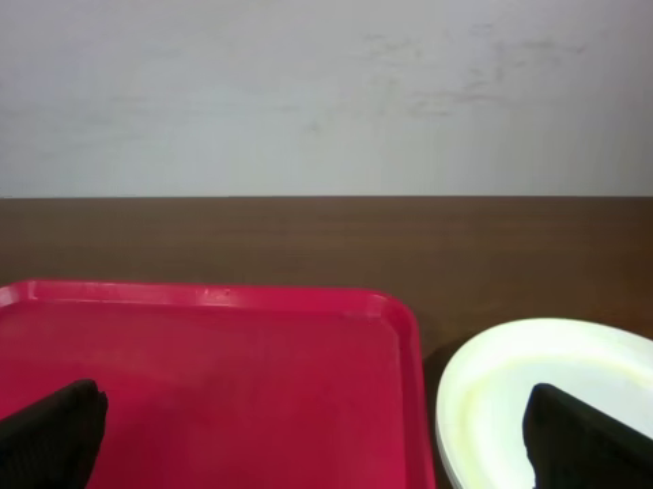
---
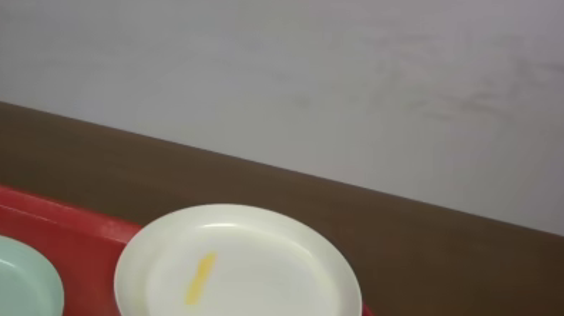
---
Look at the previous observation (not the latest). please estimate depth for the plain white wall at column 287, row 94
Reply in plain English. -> The plain white wall at column 287, row 94 sits 565 millimeters from the camera.
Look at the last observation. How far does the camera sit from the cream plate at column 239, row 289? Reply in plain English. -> The distance between the lens and the cream plate at column 239, row 289 is 367 millimeters.
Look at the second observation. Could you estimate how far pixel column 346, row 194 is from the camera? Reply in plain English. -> The distance from the camera to pixel column 346, row 194 is 609 millimeters.
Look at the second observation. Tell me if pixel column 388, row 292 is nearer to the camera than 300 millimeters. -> no
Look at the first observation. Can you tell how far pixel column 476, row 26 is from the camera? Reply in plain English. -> Measured from the camera, pixel column 476, row 26 is 506 millimeters away.
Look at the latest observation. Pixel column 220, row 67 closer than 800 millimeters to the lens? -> yes
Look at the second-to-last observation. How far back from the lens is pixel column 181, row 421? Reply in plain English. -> The camera is separated from pixel column 181, row 421 by 295 millimeters.
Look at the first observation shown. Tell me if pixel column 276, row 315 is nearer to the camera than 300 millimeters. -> no
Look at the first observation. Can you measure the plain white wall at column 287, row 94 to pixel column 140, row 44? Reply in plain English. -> The distance of the plain white wall at column 287, row 94 from pixel column 140, row 44 is about 198 millimeters.
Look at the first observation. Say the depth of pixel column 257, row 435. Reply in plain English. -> Pixel column 257, row 435 sits 286 millimeters from the camera.
